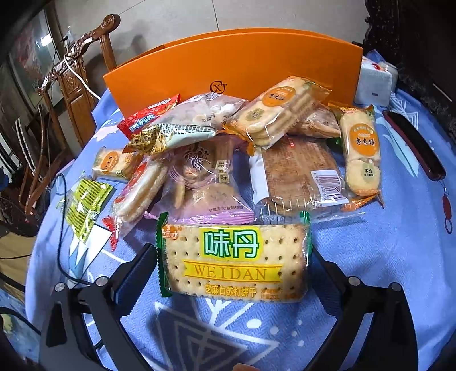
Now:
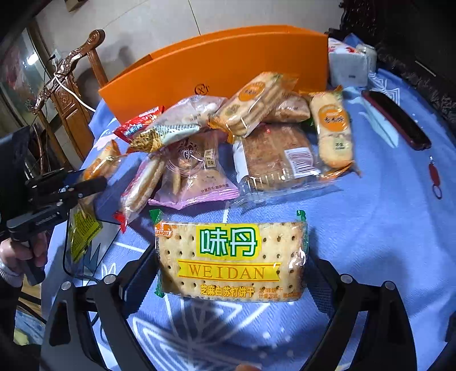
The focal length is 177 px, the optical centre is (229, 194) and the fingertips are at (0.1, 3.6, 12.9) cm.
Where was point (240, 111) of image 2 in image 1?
[265, 118]
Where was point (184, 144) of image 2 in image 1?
[193, 149]
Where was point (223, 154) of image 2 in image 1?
[237, 166]
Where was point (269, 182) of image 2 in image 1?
[292, 208]
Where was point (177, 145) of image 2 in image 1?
[184, 149]
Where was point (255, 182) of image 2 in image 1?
[276, 206]
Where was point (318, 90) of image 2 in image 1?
[348, 105]
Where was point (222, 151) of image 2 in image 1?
[236, 162]
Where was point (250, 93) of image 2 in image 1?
[277, 98]
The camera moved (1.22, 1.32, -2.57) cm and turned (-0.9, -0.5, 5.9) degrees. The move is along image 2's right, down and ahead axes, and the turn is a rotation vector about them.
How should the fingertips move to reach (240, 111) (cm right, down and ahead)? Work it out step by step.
Match in image 1: (265, 118)
Lens distortion: small
Without the rotation = (265, 118) rotated by (0.9, 0.5, -5.9) degrees = (259, 111)
Shift in x = 259 - 240 = 19 px
Pixels from centre = 259 - 229 = 30 px
Depth = (focal length * move right - pixels from centre * move ahead) / shift = (177 * 1.22 - 30 * (-2.57)) / 19 = (215.94 - (-77.1)) / 19 = 293.04 / 19 = 15.4 cm
Right of the camera ≈ 1.1 cm
Down from the camera ≈ -7.8 cm
From the fingertips = (right, down, depth) - fingertips = (1.1, -7.8, 15.4) - (0.1, 3.6, 12.9) = (1.0, -11.4, 2.5) cm
Between the fingers? no
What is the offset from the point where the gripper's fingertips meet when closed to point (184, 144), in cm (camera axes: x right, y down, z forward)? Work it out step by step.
Match in image 1: (193, 149)
Lens distortion: small
Without the rotation = (193, 149) rotated by (0.9, 0.5, -5.9) degrees = (190, 150)
Shift in x = 190 - 184 = 6 px, too small to triangulate
Depth ≈ 16.5 cm
Right of the camera ≈ -4.4 cm
Down from the camera ≈ -4.9 cm
From the fingertips = (right, down, depth) - fingertips = (-4.4, -4.9, 16.5) - (0.1, 3.6, 12.9) = (-4.5, -8.5, 3.6) cm
Between the fingers? no
